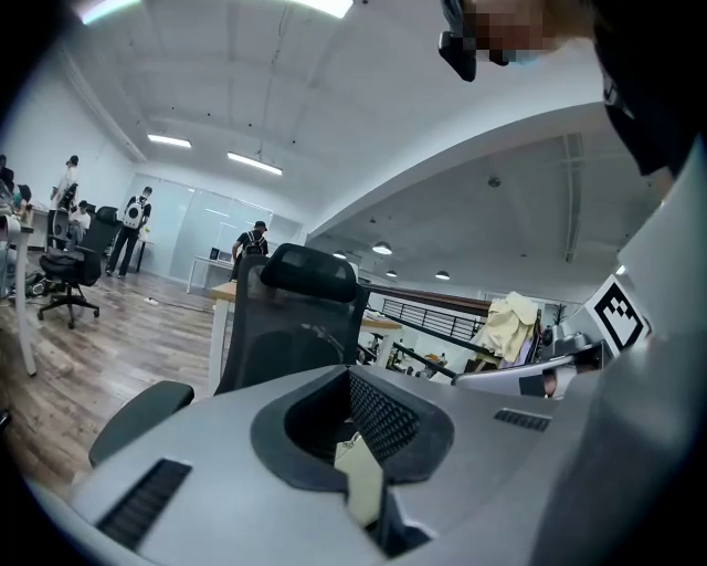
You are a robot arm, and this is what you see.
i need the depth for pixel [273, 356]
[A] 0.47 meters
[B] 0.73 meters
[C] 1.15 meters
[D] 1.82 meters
[A] 0.47 meters
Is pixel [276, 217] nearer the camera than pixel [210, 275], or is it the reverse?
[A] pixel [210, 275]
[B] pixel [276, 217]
[A] pixel [210, 275]
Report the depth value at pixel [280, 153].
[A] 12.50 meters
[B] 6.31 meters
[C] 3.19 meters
[C] 3.19 meters
